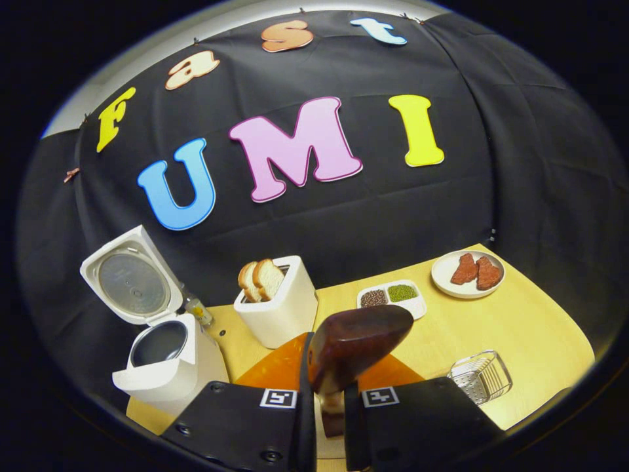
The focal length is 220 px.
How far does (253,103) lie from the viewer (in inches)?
20.44

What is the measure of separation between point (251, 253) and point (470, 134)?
0.989 m

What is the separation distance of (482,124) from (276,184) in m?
0.913

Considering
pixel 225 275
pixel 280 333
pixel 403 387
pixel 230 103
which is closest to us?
pixel 403 387

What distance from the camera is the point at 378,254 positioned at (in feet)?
2.297

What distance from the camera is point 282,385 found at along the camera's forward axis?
0.069m

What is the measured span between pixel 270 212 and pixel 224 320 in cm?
42.9

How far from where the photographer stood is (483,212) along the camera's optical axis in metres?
0.680

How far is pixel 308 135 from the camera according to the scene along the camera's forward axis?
1.869ft

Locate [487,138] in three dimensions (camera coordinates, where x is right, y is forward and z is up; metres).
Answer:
(0.735, 0.567, 0.490)

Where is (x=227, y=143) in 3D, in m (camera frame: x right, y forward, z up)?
(-0.278, 0.558, 0.330)

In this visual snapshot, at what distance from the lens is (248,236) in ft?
2.150

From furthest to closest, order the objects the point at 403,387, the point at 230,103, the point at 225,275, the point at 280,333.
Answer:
the point at 225,275, the point at 230,103, the point at 280,333, the point at 403,387

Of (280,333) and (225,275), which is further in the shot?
(225,275)

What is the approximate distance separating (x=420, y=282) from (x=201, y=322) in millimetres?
670

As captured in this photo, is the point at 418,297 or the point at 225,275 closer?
the point at 418,297

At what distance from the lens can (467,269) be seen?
17.51 inches

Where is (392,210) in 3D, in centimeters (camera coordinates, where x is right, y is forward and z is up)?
(25.9, 65.7, 9.9)

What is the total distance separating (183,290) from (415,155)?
2.874 feet

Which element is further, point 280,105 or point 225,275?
point 225,275

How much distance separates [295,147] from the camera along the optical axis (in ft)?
1.902

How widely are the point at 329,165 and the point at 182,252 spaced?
609 mm

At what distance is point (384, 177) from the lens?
62.4cm
